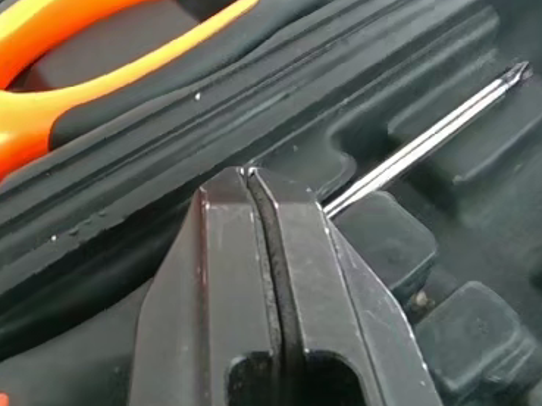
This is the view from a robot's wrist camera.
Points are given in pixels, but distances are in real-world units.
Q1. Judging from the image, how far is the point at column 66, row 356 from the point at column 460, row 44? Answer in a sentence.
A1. The distance separating the point at column 66, row 356 and the point at column 460, row 44 is roughly 12.1 centimeters.

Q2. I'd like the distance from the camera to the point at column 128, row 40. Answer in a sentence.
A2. Along the camera's viewing axis, the point at column 128, row 40 is 14.2 centimeters out.

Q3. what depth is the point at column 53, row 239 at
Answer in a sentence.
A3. The image puts the point at column 53, row 239 at a depth of 10.4 centimeters.

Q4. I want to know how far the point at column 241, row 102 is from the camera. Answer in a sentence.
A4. From the viewpoint of this photo, the point at column 241, row 102 is 12.9 centimeters away.

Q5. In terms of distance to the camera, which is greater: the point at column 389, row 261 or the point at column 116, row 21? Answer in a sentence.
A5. Comparing the point at column 389, row 261 with the point at column 116, row 21, the object at greater depth is the point at column 116, row 21.

